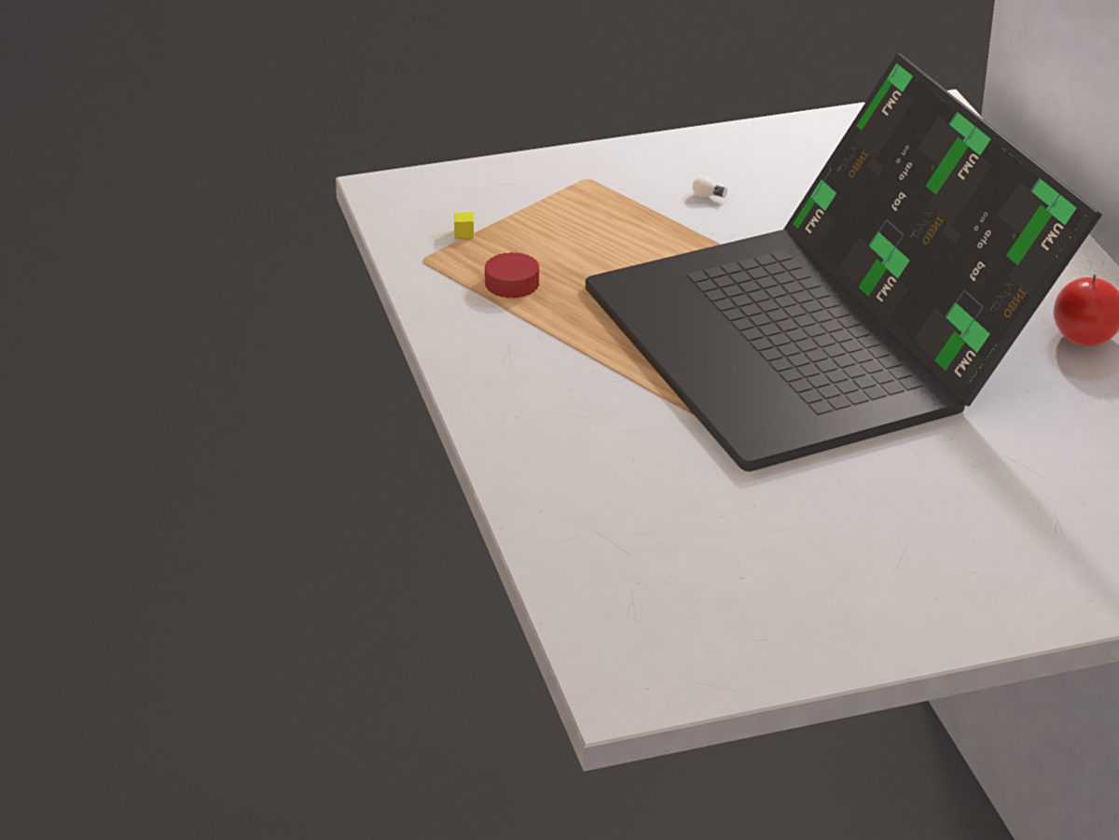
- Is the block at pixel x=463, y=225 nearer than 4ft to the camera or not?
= nope
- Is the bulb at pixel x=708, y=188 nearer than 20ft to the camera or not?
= yep
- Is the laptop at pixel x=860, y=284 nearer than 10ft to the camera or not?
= yep
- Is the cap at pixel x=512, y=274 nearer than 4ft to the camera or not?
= nope
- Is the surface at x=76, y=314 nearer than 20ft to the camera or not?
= yep
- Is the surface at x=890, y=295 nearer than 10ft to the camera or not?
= yep
